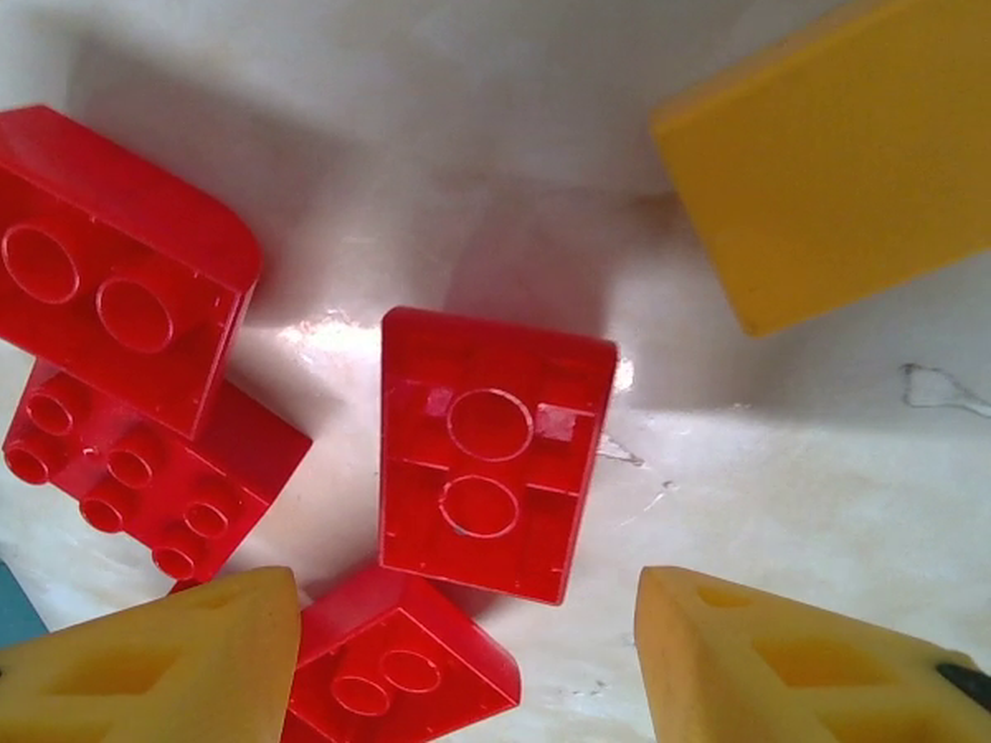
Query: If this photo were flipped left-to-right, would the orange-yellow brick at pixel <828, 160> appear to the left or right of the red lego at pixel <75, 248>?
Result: left
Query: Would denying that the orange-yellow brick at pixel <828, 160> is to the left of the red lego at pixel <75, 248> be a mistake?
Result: no
